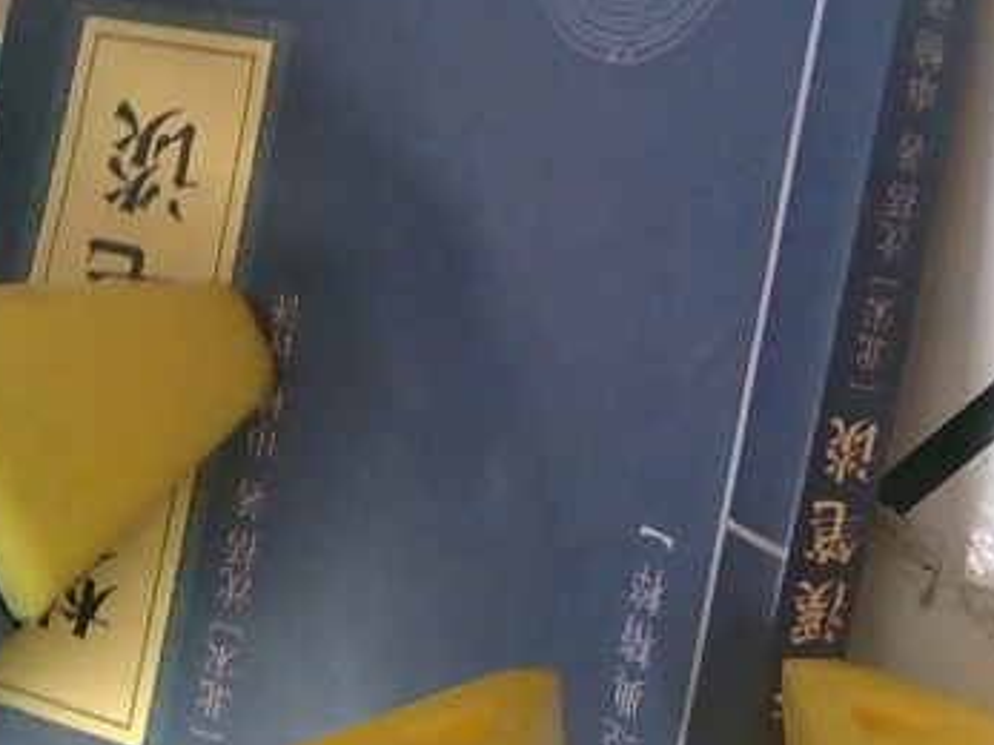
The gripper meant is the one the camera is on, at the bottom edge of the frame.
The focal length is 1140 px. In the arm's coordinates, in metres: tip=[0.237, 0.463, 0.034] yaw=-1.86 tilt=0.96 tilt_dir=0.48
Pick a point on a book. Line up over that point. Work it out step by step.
Book: pixel (531, 181)
Going straight down, the gripper lands at: (756, 706)
Offset right in the picture ≈ -0.025 m
Offset up in the picture ≈ 0.052 m
Picture right, in the arm's axes = (cos(yaw), sin(yaw)) = (cos(-1.86), sin(-1.86)) = (-0.285, -0.958)
Picture up, in the arm's axes = (-sin(yaw), cos(yaw)) = (0.958, -0.285)
Move = offset right · picture right + offset up · picture up = -0.025 · (-0.285, -0.958) + 0.052 · (0.958, -0.285) = (0.057, 0.009) m
New position = tip + move = (0.237, 0.463) + (0.057, 0.009) = (0.294, 0.472) m
Length of the move = √(0.057² + 0.009²) = 0.058 m
Lined up already (within 0.02 m)? 0.058 ≥ 0.02, so no
